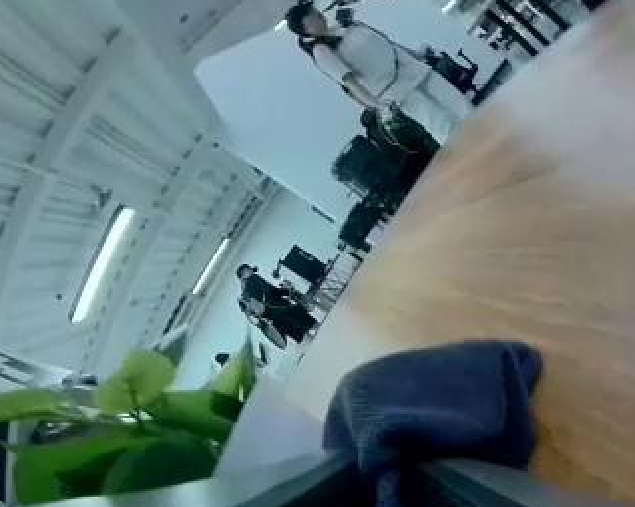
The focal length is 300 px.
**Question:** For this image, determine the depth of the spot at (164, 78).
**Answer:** 92.3 in

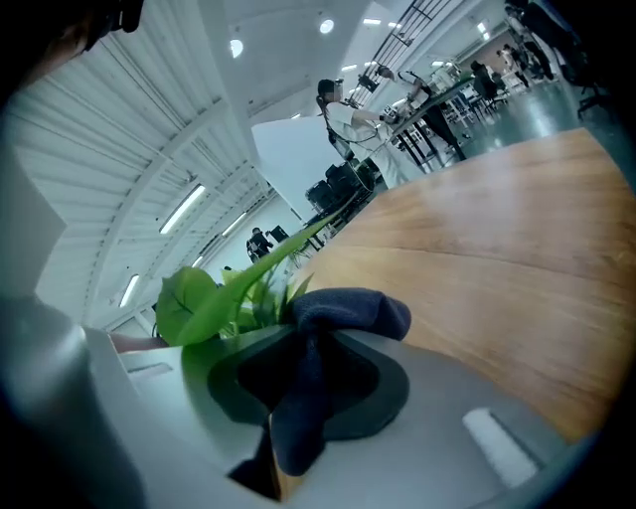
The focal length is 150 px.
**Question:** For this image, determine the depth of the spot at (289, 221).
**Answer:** 197.1 in

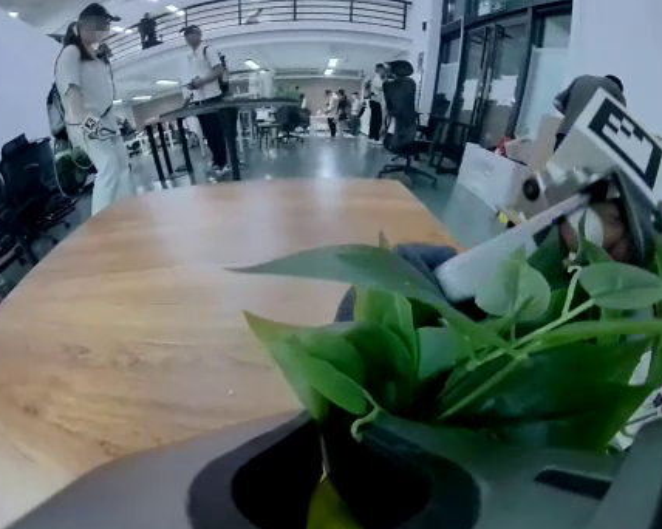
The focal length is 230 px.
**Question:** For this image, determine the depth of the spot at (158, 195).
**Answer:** 25.3 in

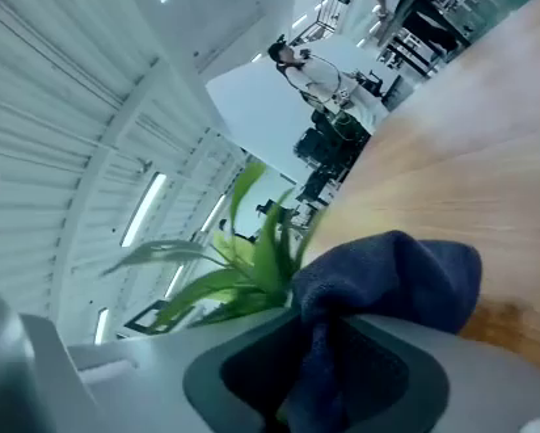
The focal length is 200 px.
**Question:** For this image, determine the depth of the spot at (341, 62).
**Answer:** 154.9 in

